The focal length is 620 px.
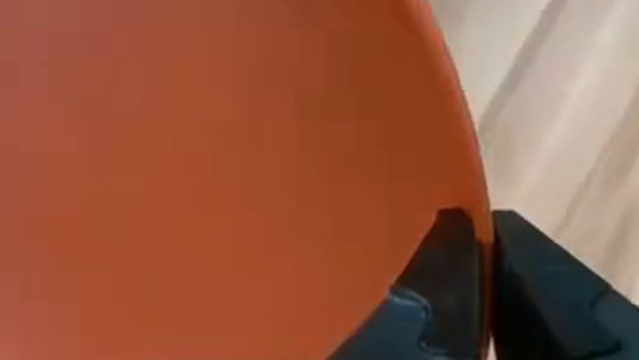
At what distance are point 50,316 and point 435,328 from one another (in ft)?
0.43

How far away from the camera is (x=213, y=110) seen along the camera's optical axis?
137 mm

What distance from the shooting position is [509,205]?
0.36 metres

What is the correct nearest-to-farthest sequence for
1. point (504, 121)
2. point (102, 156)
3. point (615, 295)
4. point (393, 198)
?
point (615, 295), point (393, 198), point (102, 156), point (504, 121)

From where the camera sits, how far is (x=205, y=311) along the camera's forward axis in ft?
0.50

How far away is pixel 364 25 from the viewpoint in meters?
0.11

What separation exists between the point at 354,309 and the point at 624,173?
296 mm

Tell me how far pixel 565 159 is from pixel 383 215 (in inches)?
11.13

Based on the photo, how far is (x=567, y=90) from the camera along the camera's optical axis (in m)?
0.38

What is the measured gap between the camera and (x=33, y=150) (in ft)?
0.52

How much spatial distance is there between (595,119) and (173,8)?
319mm

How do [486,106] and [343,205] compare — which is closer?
[343,205]

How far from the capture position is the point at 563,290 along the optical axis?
7.1 centimetres

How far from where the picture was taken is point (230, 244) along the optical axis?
0.14 m

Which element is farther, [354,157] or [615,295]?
[354,157]

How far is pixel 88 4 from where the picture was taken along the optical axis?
0.14 m

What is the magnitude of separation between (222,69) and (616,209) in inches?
11.91

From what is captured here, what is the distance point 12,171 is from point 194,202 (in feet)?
0.16

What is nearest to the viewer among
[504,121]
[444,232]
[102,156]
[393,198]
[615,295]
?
[615,295]

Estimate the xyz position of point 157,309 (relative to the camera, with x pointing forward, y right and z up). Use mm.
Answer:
(157, -37, -30)

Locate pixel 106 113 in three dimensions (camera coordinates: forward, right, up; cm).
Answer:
(14.8, -4.7, 1.5)

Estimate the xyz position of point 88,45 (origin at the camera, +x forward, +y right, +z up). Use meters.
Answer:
(0.143, -0.049, 0.030)

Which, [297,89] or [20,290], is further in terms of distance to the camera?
[20,290]
